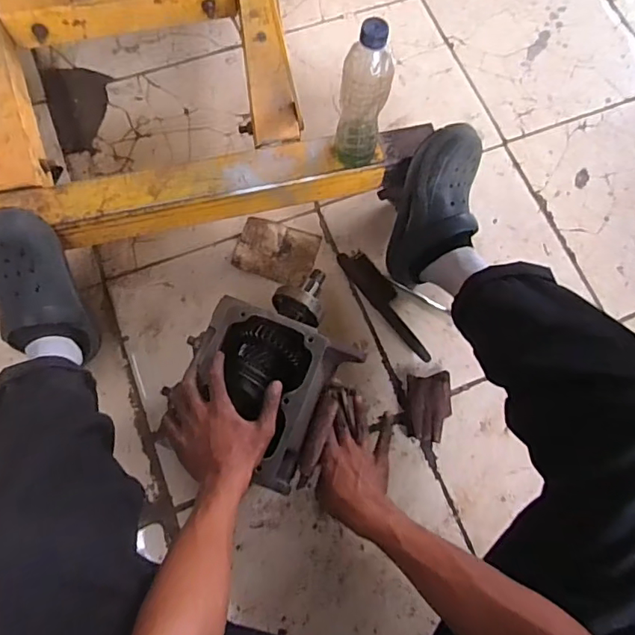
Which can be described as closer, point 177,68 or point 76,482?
point 76,482

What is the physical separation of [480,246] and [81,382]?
712 millimetres

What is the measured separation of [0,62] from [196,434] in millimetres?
684

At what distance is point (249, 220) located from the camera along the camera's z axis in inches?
36.43

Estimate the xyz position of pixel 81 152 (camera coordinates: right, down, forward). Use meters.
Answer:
(-0.444, -0.311, 0.967)

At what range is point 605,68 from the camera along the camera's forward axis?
3.541 feet

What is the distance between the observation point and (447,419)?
2.773ft

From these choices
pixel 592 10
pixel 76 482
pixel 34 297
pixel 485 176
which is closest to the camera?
pixel 76 482

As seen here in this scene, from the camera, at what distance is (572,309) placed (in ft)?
2.06

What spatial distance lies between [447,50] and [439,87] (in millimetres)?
94

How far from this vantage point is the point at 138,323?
87.0cm

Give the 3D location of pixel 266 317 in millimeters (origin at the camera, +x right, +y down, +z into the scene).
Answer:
(-66, 0, 660)

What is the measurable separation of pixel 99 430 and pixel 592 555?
0.55 meters

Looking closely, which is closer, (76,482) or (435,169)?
(76,482)

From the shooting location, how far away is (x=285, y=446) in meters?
0.62

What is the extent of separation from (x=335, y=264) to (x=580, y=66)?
0.70 m

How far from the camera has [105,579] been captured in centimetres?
40.0

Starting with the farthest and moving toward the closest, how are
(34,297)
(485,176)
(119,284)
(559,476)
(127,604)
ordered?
(485,176)
(119,284)
(34,297)
(559,476)
(127,604)

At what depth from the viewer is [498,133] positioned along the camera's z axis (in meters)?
1.02

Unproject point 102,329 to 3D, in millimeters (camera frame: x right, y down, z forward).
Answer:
(-358, 19, 859)

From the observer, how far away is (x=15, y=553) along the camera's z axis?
38.6cm

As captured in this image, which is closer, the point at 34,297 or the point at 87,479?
the point at 87,479

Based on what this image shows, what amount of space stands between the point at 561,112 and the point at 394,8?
0.41 metres
